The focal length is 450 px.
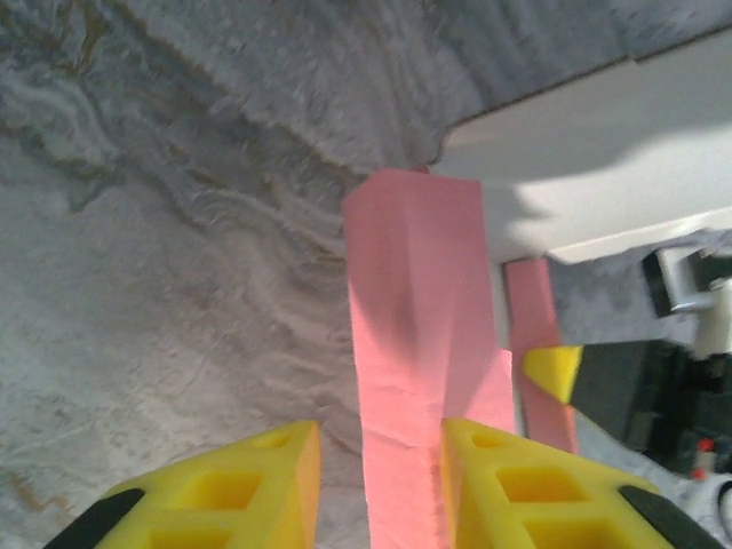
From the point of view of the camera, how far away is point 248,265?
0.531 ft

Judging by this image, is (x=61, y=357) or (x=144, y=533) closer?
(x=144, y=533)

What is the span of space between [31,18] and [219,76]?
2.16 inches

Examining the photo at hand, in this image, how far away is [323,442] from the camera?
0.177 m

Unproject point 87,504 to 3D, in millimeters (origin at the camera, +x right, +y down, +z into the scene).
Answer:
(-76, 61, 118)

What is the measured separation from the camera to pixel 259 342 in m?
0.162

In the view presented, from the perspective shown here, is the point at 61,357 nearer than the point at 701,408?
Yes

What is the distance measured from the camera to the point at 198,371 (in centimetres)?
14.4

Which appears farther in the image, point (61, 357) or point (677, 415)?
point (677, 415)

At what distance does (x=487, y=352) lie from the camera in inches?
4.19

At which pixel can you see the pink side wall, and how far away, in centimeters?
(418,343), 9.4 centimeters

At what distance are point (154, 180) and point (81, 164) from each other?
0.020 metres

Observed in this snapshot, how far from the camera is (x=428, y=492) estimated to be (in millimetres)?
89

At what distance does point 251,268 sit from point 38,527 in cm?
9.2

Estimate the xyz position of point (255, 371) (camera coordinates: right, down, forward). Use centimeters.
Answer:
(-4.1, 3.4, 15.9)

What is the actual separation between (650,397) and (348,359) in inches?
6.88

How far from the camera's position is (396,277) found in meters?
0.097

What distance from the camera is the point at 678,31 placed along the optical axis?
67.8 cm
